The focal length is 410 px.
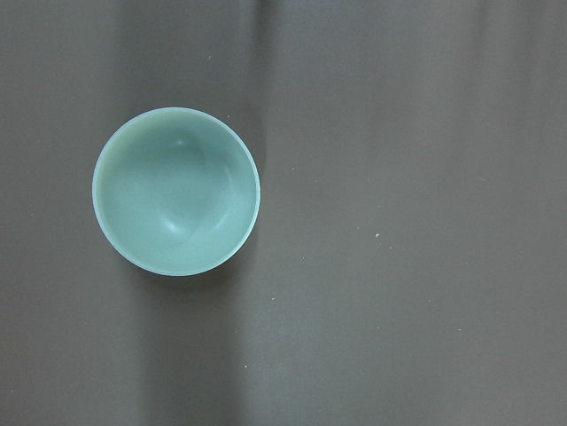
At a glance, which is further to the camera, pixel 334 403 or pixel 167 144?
pixel 334 403

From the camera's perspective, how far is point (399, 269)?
38.9 cm

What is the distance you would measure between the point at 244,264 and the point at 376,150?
6.45 inches

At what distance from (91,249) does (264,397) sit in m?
0.219

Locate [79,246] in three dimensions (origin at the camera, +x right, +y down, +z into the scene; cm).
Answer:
(-19.6, 3.3, 39.0)

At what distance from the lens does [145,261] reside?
34.1 centimetres

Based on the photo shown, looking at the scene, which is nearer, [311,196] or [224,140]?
[224,140]

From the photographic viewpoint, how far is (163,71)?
377 millimetres

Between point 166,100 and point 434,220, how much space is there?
0.274 meters

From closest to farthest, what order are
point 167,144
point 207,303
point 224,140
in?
point 224,140 → point 167,144 → point 207,303

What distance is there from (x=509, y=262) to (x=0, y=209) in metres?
0.486

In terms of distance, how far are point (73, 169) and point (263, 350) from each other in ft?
0.814

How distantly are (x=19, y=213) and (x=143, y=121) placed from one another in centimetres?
16.8

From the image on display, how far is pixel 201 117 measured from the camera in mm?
328

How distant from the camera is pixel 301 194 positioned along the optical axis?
0.386 metres

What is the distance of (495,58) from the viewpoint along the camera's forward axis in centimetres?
37.4

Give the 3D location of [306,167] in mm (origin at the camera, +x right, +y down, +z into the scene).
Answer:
(21, -42, 383)

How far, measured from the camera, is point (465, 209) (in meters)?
0.385

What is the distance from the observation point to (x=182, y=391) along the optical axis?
1.308ft

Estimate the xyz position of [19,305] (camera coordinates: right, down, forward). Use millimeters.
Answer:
(-256, 91, 393)

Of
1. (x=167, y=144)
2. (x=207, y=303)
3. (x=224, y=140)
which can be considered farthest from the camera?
(x=207, y=303)

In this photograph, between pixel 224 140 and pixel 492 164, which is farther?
pixel 492 164

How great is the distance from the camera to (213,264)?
0.338m
